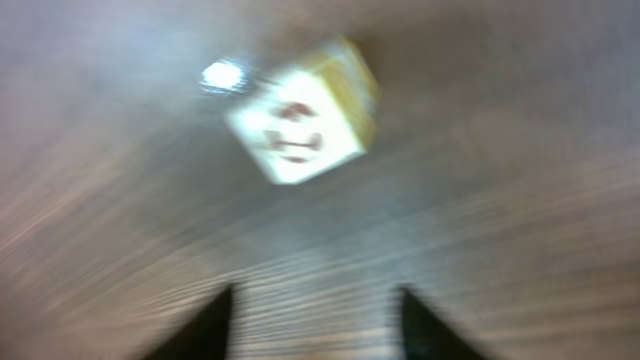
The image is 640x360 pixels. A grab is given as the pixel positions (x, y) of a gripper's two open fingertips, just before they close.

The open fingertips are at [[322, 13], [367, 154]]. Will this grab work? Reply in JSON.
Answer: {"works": true}

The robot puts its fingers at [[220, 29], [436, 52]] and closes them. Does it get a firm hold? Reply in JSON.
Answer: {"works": false, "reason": "slips"}

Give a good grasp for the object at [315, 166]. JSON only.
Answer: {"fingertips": [[246, 19], [367, 180]]}

